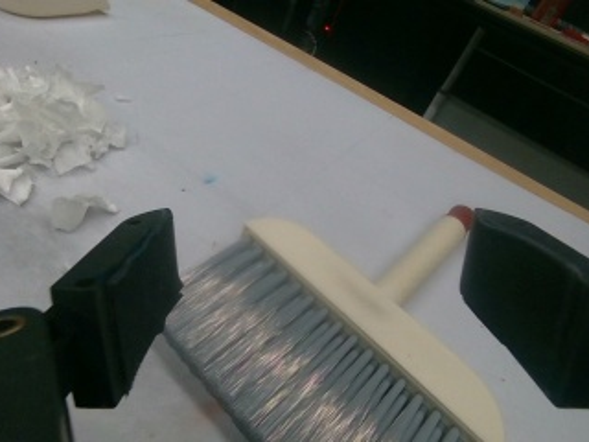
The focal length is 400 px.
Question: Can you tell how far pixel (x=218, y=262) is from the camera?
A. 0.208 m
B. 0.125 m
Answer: A

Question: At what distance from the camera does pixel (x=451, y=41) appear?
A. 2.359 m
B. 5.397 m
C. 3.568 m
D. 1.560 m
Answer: D

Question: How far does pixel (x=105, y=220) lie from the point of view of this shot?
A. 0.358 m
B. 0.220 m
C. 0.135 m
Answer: B

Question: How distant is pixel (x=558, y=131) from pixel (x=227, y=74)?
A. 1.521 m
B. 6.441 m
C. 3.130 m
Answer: A

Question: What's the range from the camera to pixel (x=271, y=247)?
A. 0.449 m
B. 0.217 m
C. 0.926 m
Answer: B

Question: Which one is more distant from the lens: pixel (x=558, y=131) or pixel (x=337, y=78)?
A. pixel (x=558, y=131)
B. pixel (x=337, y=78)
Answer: A

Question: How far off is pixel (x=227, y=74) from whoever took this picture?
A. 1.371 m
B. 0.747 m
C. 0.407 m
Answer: C

